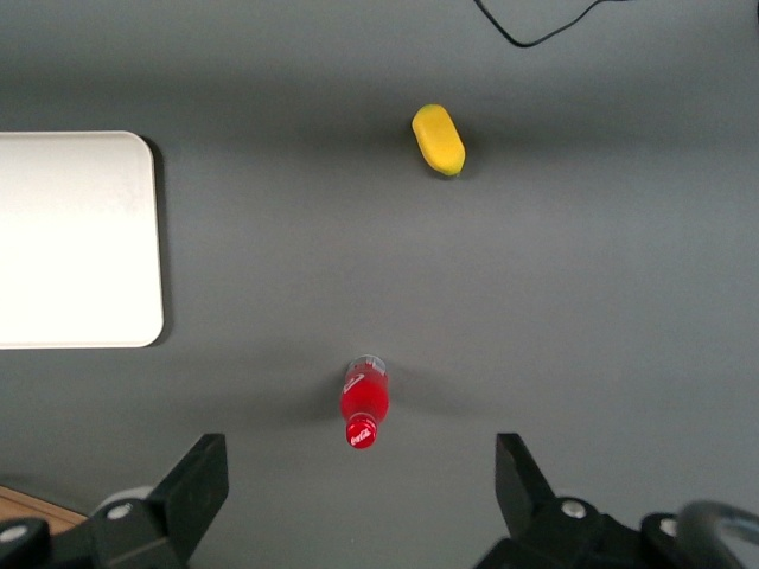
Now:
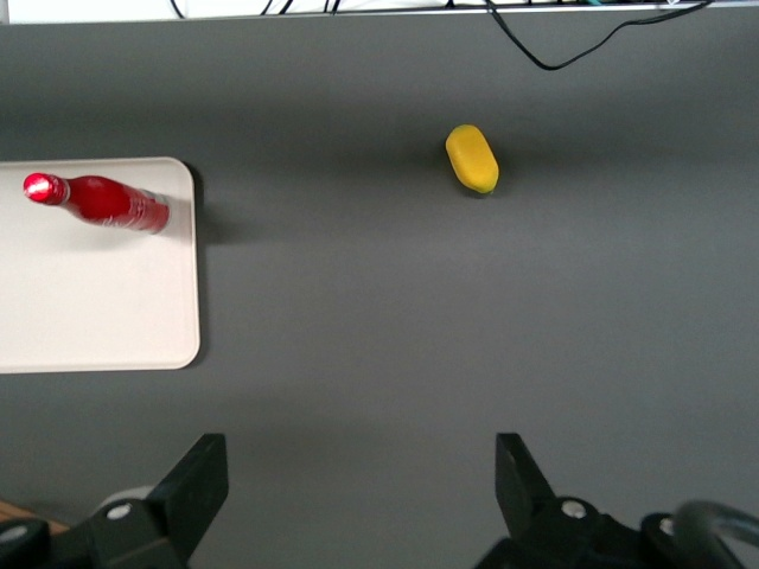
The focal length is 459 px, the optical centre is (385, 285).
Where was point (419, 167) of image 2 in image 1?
[385, 147]
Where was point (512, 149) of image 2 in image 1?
[481, 130]
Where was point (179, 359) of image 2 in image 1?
[143, 338]
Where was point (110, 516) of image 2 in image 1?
on the gripper
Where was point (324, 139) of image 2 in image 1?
[288, 115]
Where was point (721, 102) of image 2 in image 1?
[694, 86]
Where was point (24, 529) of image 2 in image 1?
on the gripper
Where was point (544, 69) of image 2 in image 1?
[517, 46]
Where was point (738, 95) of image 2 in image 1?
[711, 79]
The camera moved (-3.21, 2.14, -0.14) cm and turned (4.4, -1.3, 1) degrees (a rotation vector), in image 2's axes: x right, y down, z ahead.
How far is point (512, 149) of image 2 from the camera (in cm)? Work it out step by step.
Match in image 1: (481, 130)
Lens distortion: small
Corrected for the turn = (481, 130) rotated by (-4.4, 1.3, -1) degrees = (487, 166)
Disparity in x = 487 - 512 = -25 px
Pixels from centre = 487 - 385 = 102 px
Depth = (focal length * move right - pixels from centre * move ahead) / disparity = (459 * (-3.21) - 102 * (-0.14)) / (-25) = (-1473.39 - (-14.28)) / (-25) = -1459.11 / (-25) = 58.4 cm
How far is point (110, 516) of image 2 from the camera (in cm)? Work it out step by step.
Match in image 1: it moves with the camera, so can't triangulate
Estimated depth ~ 9.7 cm
